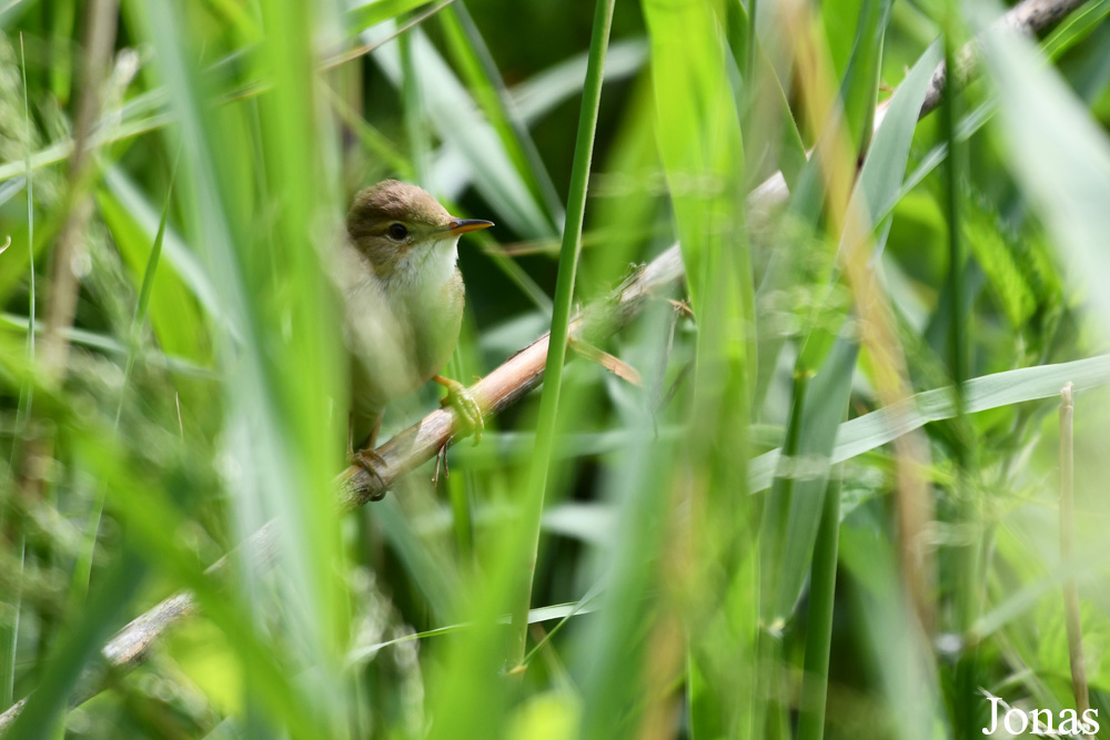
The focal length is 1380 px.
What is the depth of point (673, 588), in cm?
17.5
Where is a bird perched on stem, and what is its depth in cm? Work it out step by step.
Pixel: (402, 304)
Edge pixels: (371, 470), (406, 184)
Apparent span = sqrt((406 - 371)^2 + (470 - 184)^2) = 288 px
True span ≈ 6.6 cm
Depth = focal length * true span / apparent span = 1380 * 6.6 / 288 = 31.6 cm
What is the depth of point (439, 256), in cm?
31.8
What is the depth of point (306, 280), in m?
0.163
